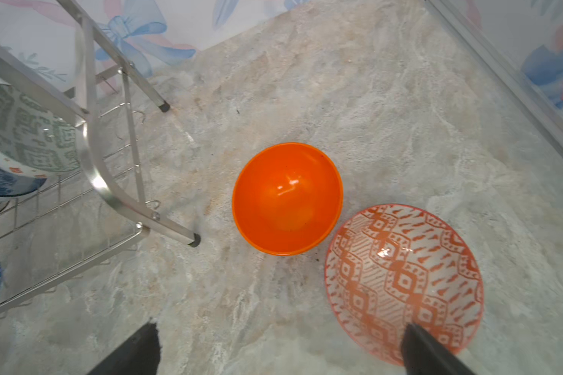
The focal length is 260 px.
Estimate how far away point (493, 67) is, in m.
0.348
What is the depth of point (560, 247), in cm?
23.9
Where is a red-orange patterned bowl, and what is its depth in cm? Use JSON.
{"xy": [403, 280], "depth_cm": 25.1}
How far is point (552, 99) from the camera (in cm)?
32.6
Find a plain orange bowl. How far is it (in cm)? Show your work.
Location: (287, 197)
Edges: (287, 142), (287, 255)
Apparent size = 255 - 142 = 113 px
True size ≈ 11.6 cm
Distance from the camera = focal length · true size / apparent size = 260 · 11.6 / 113 = 26.7 cm
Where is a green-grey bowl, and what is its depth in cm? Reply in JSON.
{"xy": [21, 130], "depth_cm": 34.0}
